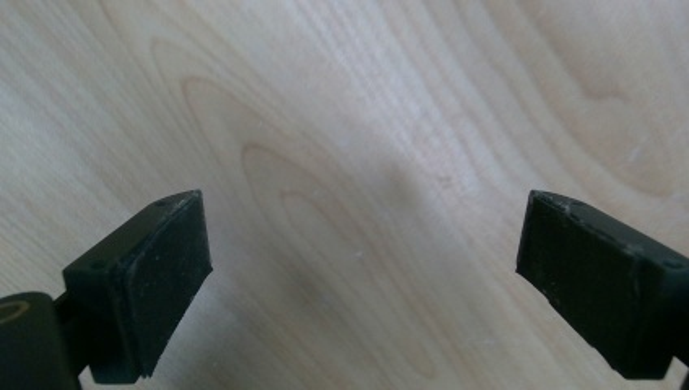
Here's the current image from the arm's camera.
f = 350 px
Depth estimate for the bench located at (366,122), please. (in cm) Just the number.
12.9
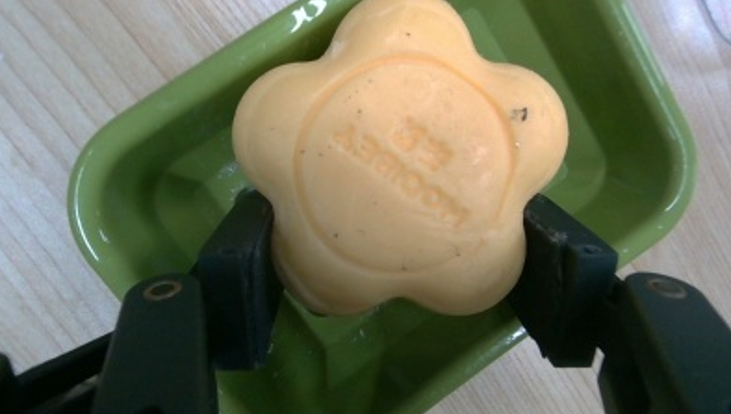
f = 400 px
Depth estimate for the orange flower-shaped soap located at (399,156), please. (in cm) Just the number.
6.4
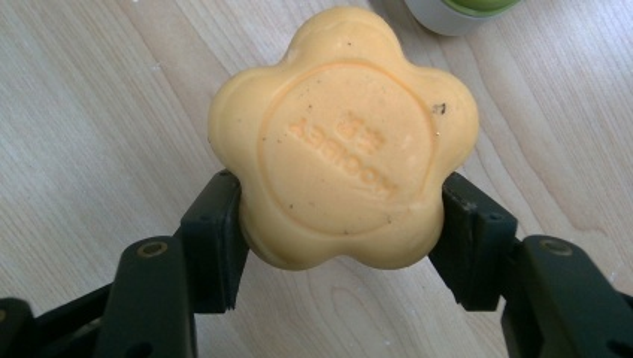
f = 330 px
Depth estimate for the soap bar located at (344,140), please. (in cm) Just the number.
6.8
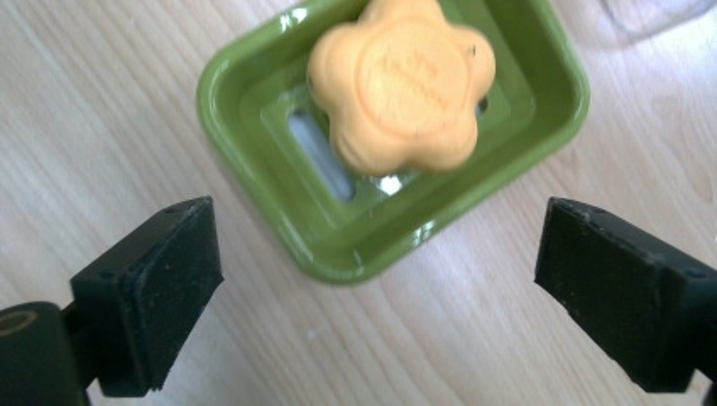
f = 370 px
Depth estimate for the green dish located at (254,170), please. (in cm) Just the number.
12.1
